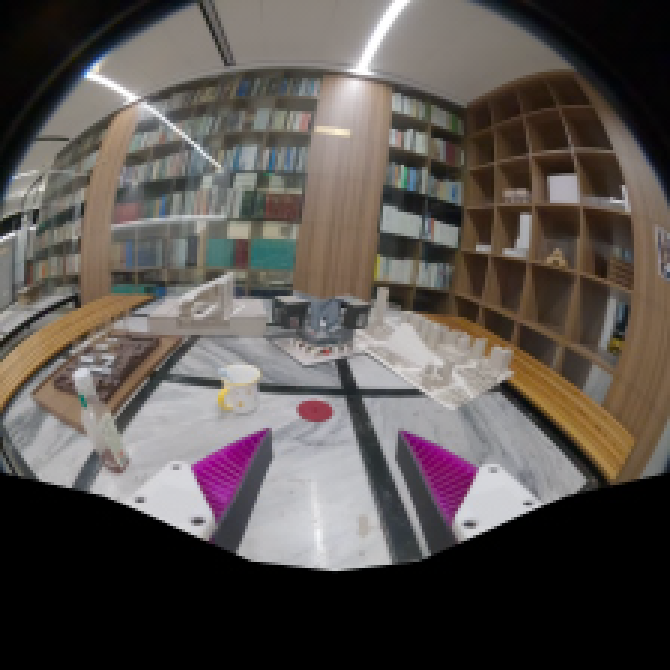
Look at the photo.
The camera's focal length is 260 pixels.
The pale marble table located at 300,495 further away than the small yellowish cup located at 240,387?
No.
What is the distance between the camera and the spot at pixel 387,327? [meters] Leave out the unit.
1.41
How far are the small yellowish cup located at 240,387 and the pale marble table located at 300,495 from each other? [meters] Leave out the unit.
0.27
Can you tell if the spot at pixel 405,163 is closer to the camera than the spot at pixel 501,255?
No.
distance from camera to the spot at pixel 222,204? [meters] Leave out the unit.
2.12
